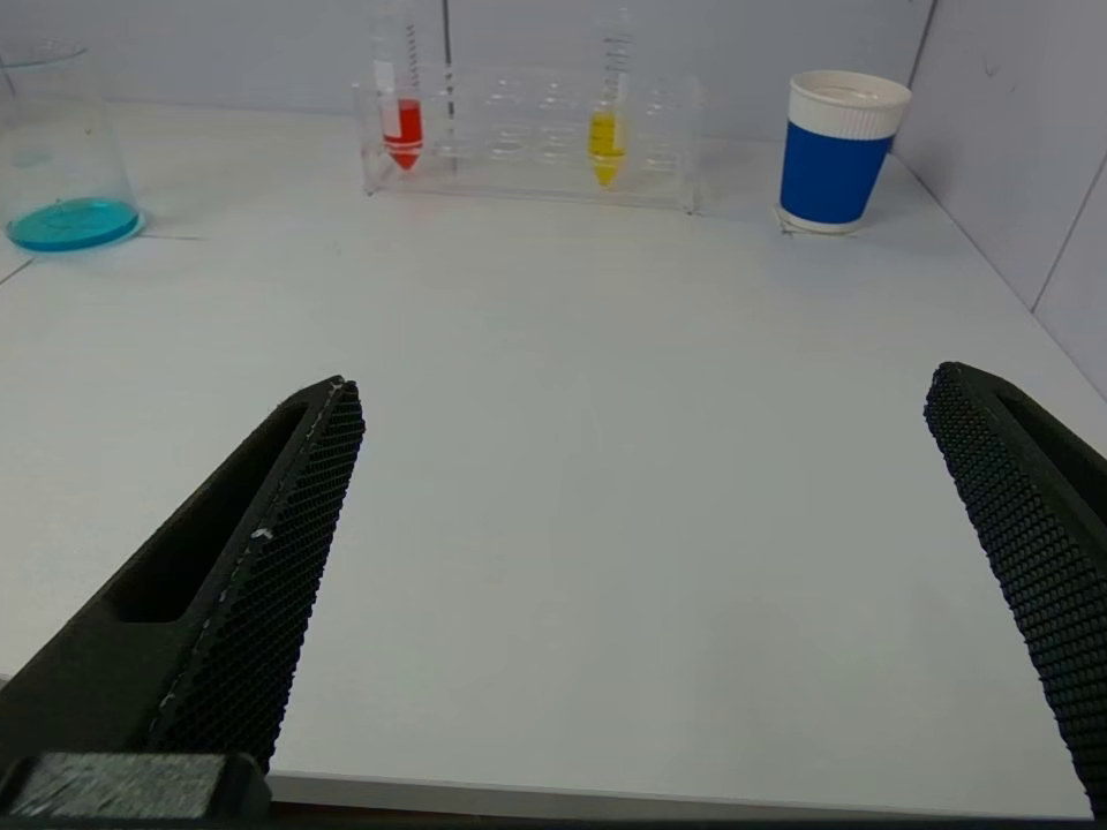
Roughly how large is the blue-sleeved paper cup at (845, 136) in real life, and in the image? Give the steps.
Actual size: about 10.8 cm
Endpoints: (836, 231), (852, 73)
Size in the image = sqrt((852 - 836)^2 + (231 - 73)^2) = 159 px
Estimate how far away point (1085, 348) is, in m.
0.39
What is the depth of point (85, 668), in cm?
6.8
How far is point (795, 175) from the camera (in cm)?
49.8
